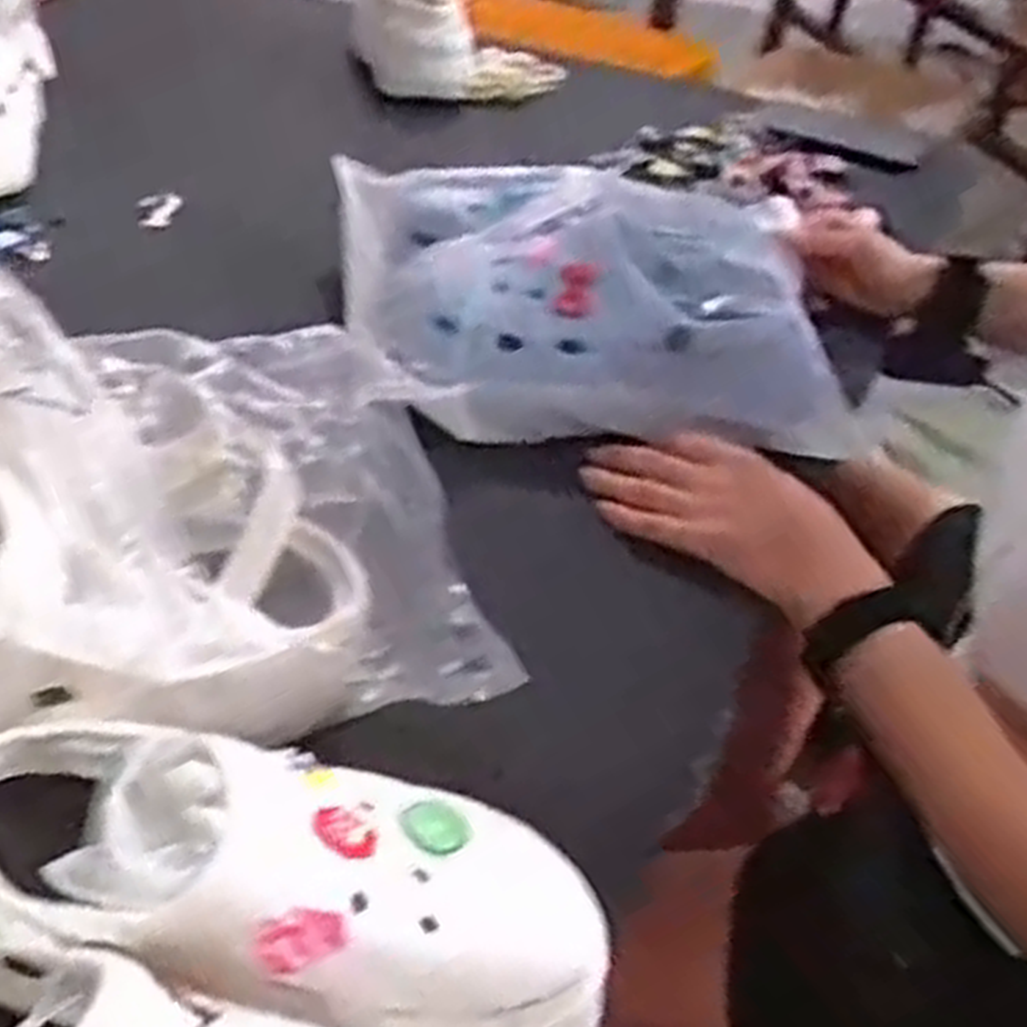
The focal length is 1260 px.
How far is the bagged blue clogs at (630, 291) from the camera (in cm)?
85.0
